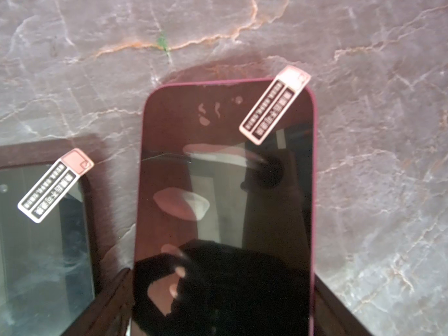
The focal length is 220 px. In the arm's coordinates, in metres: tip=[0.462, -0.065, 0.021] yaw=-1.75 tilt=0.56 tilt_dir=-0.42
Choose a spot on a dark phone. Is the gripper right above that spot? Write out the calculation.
Dark phone: at (5, 255)
Going straight down, the gripper lands at: (209, 281)
Error right in the image ≈ -0.080 m
Error up in the image ≈ 0.015 m
Image right, in the arm's axes = (cos(yaw), sin(yaw)) = (cos(-1.75), sin(-1.75)) = (-0.178, -0.984)
Image up, in the arm's axes = (-sin(yaw), cos(yaw)) = (0.984, -0.178)
Move = error right × image right + error up × image up = -0.080 × (-0.178, -0.984) + 0.015 × (0.984, -0.178) = (0.029, 0.076) m
New position = tip + move = (0.462, -0.065) + (0.029, 0.076) = (0.491, 0.011) m
Length of the move = √(0.029² + 0.076²) = 0.081 m
Lined up (within 0.02 m)? 0.081 ≥ 0.02, so no
